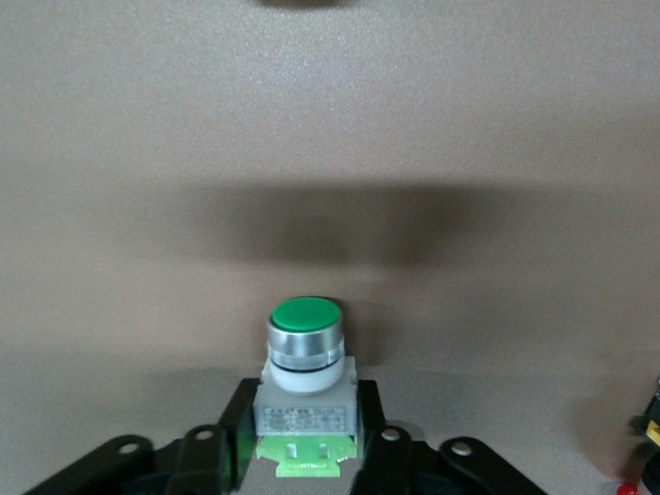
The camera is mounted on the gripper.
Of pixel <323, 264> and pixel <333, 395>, pixel <333, 395> is higher.
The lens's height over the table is 0.141 m.
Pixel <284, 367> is 0.022 m above the table.
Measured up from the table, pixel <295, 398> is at 0.024 m.
